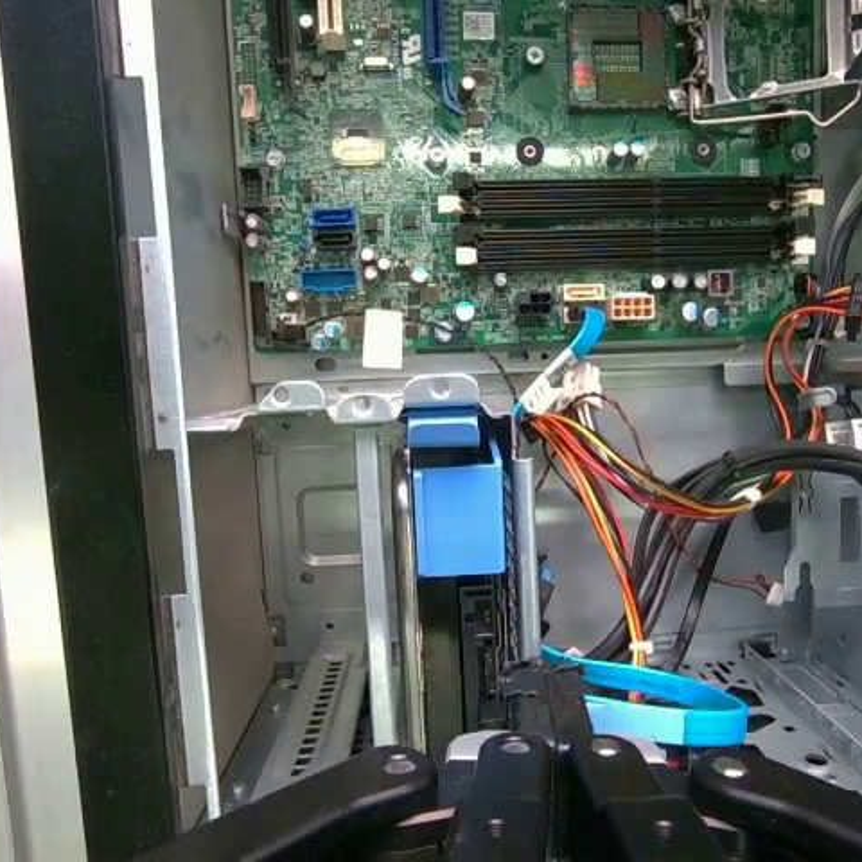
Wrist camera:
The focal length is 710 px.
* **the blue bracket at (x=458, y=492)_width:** 2.1 cm
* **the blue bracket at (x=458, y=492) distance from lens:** 17.0 cm
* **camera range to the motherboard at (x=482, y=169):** 30.0 cm
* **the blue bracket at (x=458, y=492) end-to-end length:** 4.0 cm
